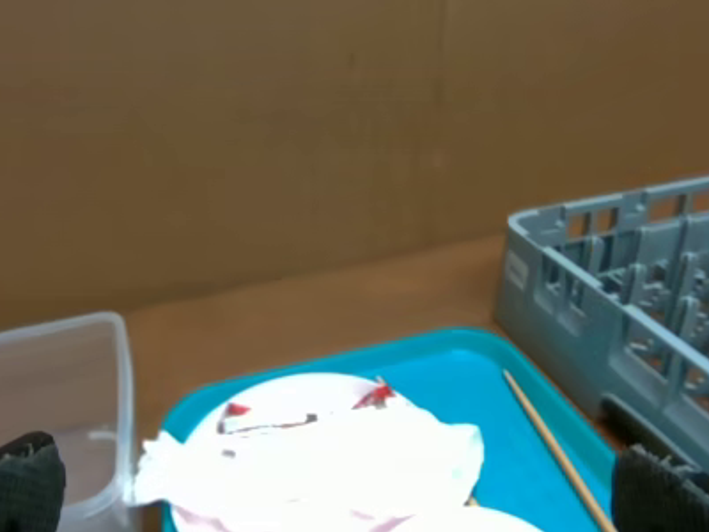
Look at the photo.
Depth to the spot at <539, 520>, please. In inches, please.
It's roughly 14.7in from the lens.
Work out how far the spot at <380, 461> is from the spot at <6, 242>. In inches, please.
17.0in or so.
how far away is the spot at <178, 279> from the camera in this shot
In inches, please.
About 24.7in from the camera.
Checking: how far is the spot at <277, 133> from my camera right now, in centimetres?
Somewhere near 58.3cm.
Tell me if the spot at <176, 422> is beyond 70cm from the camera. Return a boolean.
false
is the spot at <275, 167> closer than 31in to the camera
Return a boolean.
true
